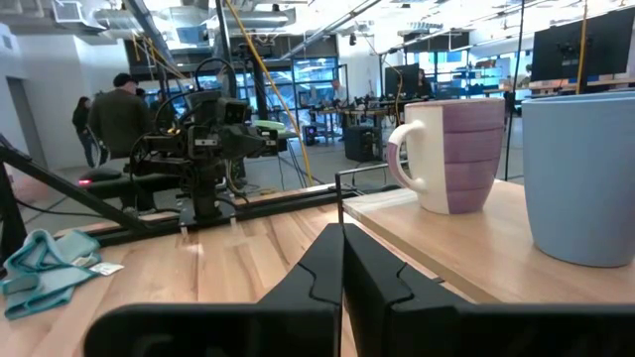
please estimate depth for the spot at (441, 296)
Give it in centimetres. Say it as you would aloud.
six centimetres
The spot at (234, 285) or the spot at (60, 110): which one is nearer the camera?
the spot at (234, 285)
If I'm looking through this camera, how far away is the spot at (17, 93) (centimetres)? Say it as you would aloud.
four hundred eighty-four centimetres
